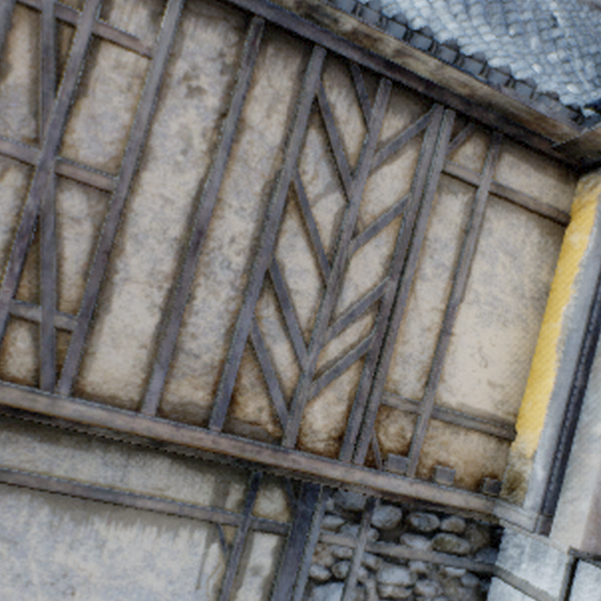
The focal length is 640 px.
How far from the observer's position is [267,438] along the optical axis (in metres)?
4.36

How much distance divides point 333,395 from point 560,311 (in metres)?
1.94

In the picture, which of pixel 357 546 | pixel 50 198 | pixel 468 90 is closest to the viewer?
pixel 50 198

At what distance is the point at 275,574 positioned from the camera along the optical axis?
489 centimetres

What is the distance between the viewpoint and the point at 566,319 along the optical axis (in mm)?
4809

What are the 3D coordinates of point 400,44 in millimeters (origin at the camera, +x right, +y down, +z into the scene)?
(683, -1662, 4441)

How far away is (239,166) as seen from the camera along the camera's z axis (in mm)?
4455

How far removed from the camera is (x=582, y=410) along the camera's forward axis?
174 inches

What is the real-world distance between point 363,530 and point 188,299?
7.94 ft

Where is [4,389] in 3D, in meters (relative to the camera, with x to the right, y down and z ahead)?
(-1.76, 0.55, 3.88)

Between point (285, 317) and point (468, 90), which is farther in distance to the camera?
point (468, 90)

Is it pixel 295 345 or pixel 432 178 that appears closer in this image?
pixel 295 345

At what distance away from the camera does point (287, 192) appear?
453cm

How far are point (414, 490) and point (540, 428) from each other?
1.07 m

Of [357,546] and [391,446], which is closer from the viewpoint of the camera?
[391,446]

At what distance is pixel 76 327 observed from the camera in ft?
13.2

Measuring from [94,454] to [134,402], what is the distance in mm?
764

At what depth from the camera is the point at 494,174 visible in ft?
16.5

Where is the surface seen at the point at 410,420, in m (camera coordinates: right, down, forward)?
(0.84, 0.92, 4.68)

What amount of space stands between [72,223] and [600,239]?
3.67 meters

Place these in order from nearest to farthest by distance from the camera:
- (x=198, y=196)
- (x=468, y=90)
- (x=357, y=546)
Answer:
(x=198, y=196) → (x=468, y=90) → (x=357, y=546)

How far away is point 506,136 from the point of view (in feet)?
16.5

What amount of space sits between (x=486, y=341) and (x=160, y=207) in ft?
8.55
